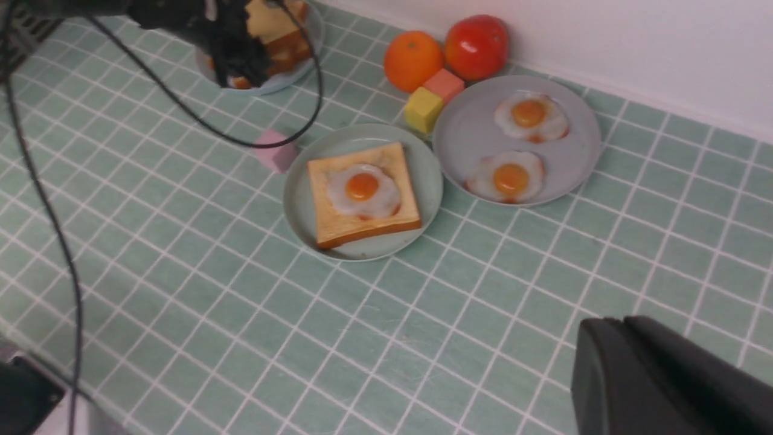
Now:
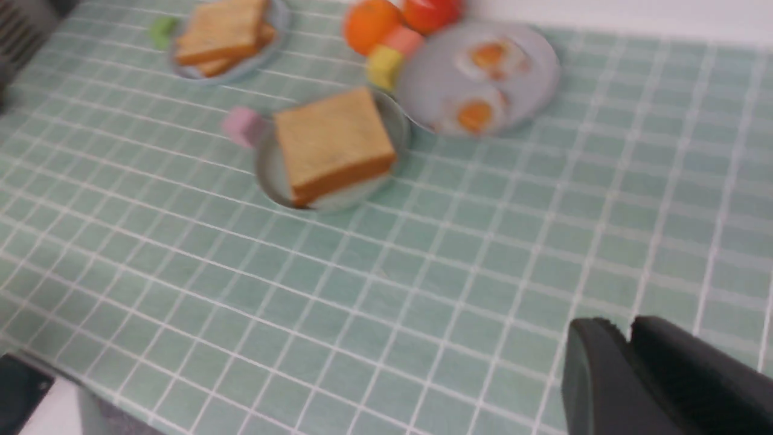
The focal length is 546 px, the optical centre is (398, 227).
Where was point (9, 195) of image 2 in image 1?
[25, 177]
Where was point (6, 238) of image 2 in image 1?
[21, 224]
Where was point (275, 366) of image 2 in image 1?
[288, 417]
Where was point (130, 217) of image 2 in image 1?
[150, 226]
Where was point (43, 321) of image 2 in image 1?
[56, 322]
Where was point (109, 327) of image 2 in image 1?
[124, 342]
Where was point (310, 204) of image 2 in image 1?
[336, 248]
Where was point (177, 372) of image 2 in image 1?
[190, 403]
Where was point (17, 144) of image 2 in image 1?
[34, 120]
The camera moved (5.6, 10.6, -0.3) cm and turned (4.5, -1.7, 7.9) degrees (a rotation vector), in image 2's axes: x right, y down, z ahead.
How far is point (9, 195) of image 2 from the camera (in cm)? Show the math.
In image 1: (25, 177)
Lens distortion: small
Without the rotation = (25, 177) rotated by (-4.5, 1.7, -7.9) degrees = (48, 270)
Disparity in y = 270 − 195 = 75 px
Pixels from centre = 270 − 227 = 43 px
Depth = (focal length × move down − pixels from centre × move ahead) ÷ disparity = (546 × 10.6 − 43 × (-0.3)) ÷ 75 = (5787.6 − (-12.9)) ÷ 75 = 5800.5 ÷ 75 = 77.3 cm
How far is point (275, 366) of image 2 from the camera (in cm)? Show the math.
In image 1: (288, 417)
Lens distortion: small
Without the rotation = (288, 417) rotated by (-4.5, 1.7, -7.9) degrees = (332, 478)
Disparity in y = 478 − 366 = 112 px
Pixels from centre = 478 − 227 = 251 px
Depth = (focal length × move down − pixels from centre × move ahead) ÷ disparity = (546 × 10.6 − 251 × (-0.3)) ÷ 112 = (5787.6 − (-75.3)) ÷ 112 = 5862.9 ÷ 112 = 52.3 cm
